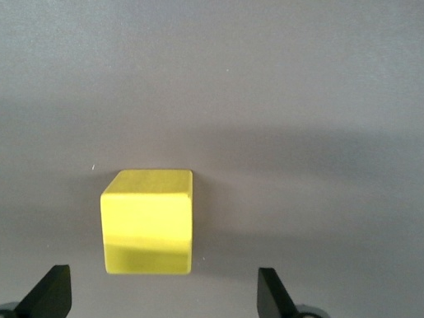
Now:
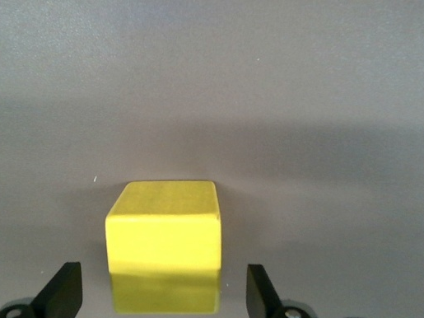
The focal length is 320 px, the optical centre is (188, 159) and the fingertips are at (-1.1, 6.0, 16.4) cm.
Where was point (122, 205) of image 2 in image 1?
[114, 186]
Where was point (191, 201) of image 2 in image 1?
[169, 184]
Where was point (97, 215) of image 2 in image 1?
[94, 197]
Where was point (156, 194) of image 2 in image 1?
[142, 178]
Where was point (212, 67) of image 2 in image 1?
[190, 76]
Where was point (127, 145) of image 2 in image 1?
[120, 139]
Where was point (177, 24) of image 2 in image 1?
[161, 40]
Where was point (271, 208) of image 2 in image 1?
[239, 194]
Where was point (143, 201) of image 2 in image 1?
[131, 184]
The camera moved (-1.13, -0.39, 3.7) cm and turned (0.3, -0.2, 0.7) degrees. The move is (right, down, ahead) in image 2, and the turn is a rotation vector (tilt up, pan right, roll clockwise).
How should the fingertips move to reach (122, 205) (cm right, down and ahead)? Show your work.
Match in image 1: (114, 186)
Lens distortion: small
Corrected for the turn = (114, 186) rotated by (-0.3, 0.2, -0.7) degrees = (115, 189)
Parallax in y = 189 - 205 = -16 px
Pixels from centre = 189 - 159 = 30 px
Depth = (focal length * move down - pixels from centre * move ahead) / parallax = (320 * (-0.39) - 30 * 3.7) / (-16) = (-124.8 - 111) / (-16) = -235.8 / (-16) = 14.7 cm
Right of the camera = (x - centre x) * depth / focal length = (122 - 188) * 14.7 / 320 = -3.0 cm
Down from the camera = (y - centre y) * depth / focal length = (205 - 159) * 14.7 / 320 = 2.1 cm
From the fingertips = (right, down, depth) - fingertips = (-3.0, 2.1, 14.7) - (-1.1, 6.0, 16.4) = (-1.9, -3.9, -1.7) cm
Is that point where the fingertips would close? no
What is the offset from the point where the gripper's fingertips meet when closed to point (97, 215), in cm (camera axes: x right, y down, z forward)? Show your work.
Match in image 1: (94, 197)
Lens distortion: small
Corrected for the turn = (94, 197) rotated by (-0.3, 0.2, -0.7) degrees = (96, 200)
Parallax in y = 200 - 215 = -15 px
Pixels from centre = 200 - 159 = 41 px
Depth = (focal length * move down - pixels from centre * move ahead) / parallax = (320 * (-0.39) - 41 * 3.7) / (-15) = (-124.8 - 151.7) / (-15) = -276.5 / (-15) = 18.4 cm
Right of the camera = (x - centre x) * depth / focal length = (97 - 188) * 18.4 / 320 = -5.2 cm
Down from the camera = (y - centre y) * depth / focal length = (215 - 159) * 18.4 / 320 = 3.2 cm
From the fingertips = (right, down, depth) - fingertips = (-5.2, 3.2, 18.4) - (-1.1, 6.0, 16.4) = (-4.1, -2.8, 2.0) cm
Is that point where the fingertips would close? no
